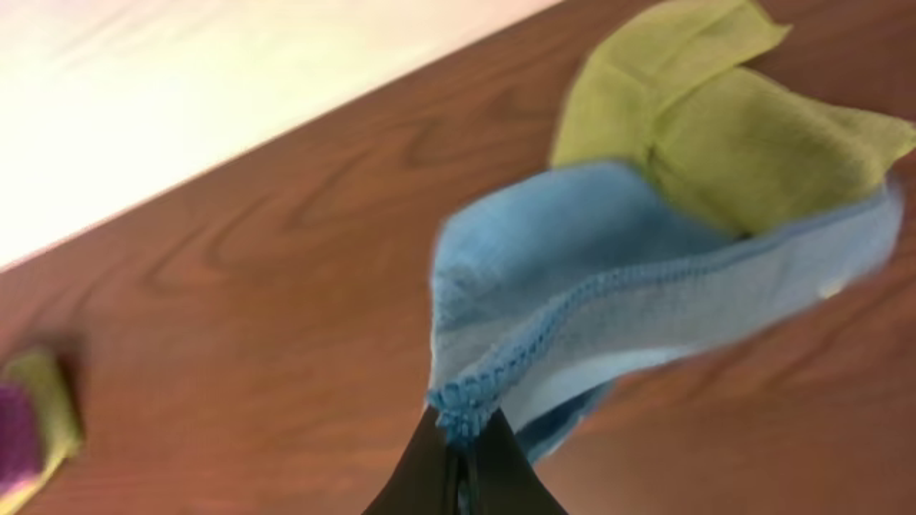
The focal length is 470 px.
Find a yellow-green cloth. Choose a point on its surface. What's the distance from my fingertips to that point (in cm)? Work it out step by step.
Where the fingertips would meet: at (452, 426), depth ≈ 9.5 cm
Yellow-green cloth: at (759, 156), depth ≈ 30.2 cm
Ahead = object depth − fingertip depth = 30.2 − 9.5 = 20.7 cm
Right of the fingertips ≈ 20.0 cm
Down from the fingertips ≈ -10.0 cm
Distance = √(ahead² + right² + down²) = √(20.7² + 20.0² + (-10.0)²) = 30.5 cm
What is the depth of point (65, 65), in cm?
40.6
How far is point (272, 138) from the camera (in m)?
0.504
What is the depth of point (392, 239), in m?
0.412
